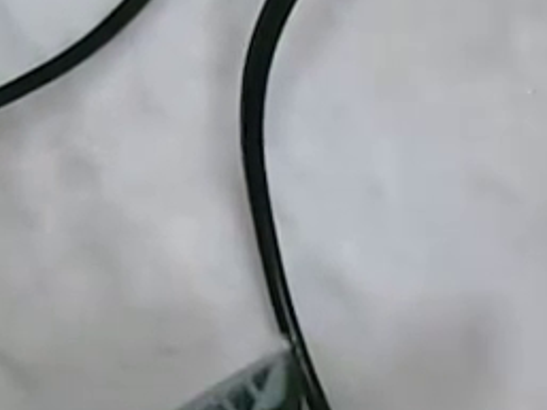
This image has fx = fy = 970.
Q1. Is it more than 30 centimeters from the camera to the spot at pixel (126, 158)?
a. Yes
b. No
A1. b.

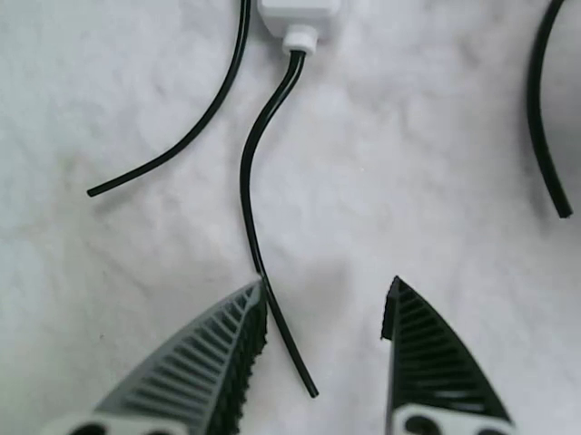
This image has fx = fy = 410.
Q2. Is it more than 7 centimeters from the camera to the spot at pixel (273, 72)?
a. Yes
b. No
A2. a.

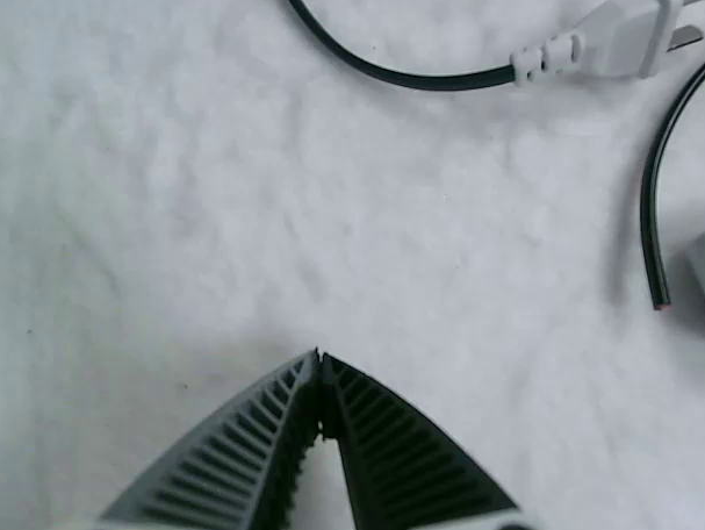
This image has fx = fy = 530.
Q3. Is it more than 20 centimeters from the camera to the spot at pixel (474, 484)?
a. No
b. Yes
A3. a.

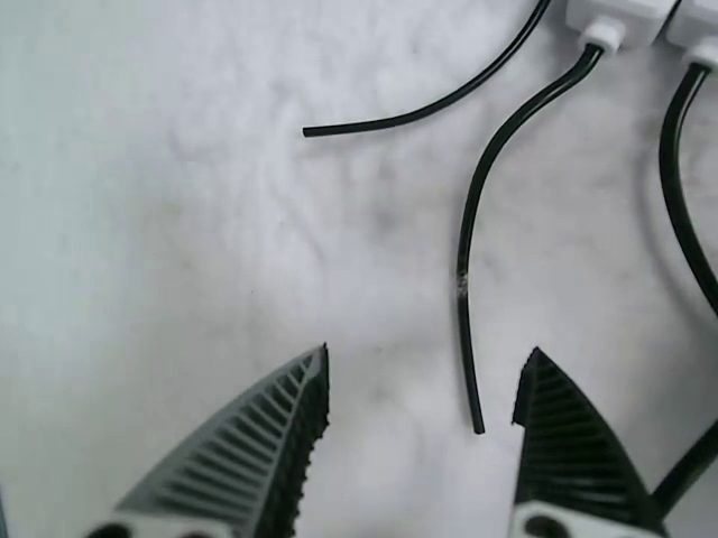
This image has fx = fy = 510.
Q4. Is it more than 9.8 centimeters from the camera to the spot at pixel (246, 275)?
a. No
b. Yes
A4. b.

